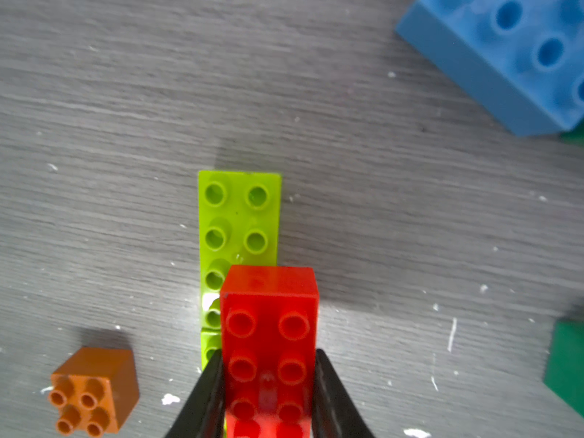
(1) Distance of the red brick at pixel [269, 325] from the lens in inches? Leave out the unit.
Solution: 3.0
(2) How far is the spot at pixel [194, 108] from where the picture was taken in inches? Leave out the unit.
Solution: 4.1
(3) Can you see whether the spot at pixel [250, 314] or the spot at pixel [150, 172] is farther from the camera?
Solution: spot at pixel [150, 172]
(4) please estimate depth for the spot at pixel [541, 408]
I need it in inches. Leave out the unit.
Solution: 5.1
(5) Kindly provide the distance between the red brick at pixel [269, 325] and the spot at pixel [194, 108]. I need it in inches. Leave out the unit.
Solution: 3.5
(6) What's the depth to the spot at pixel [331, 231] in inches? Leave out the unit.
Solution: 4.5
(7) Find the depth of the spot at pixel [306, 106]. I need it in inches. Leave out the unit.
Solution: 4.0
